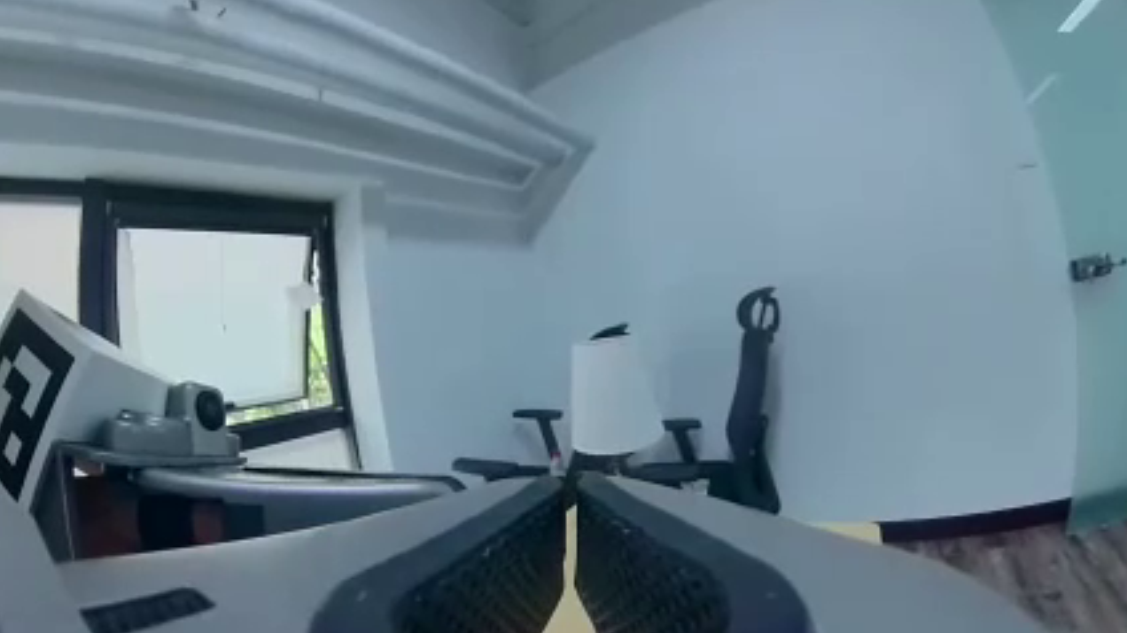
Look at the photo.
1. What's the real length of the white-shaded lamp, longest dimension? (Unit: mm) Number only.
186
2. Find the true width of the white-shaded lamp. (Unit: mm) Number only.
131
